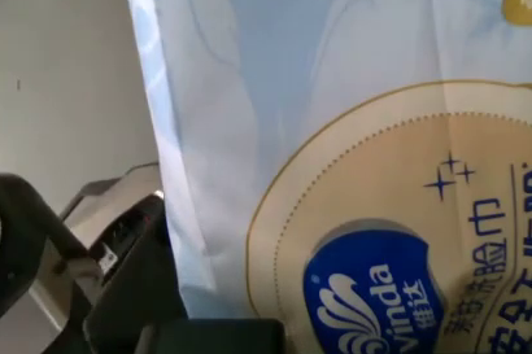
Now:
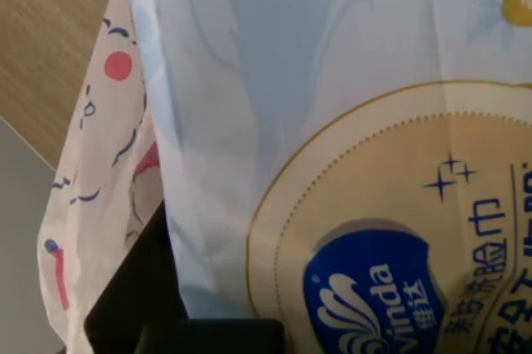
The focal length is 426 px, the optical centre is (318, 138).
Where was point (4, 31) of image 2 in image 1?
out of view
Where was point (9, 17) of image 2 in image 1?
out of view
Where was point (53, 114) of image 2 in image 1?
out of view
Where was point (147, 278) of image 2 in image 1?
on the gripper
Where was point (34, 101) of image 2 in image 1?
out of view
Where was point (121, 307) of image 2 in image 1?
on the gripper
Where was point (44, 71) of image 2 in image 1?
out of view
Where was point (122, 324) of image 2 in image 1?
on the gripper
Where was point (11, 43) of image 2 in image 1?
out of view
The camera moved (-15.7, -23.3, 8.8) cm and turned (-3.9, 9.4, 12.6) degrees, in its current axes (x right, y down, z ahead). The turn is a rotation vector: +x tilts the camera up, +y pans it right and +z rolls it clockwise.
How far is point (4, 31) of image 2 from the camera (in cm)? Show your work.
Match in image 1: out of view, so can't triangulate
Estimated depth: about 32.2 cm
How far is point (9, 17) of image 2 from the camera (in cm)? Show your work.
Match in image 1: out of view, so can't triangulate
Estimated depth: about 32.4 cm
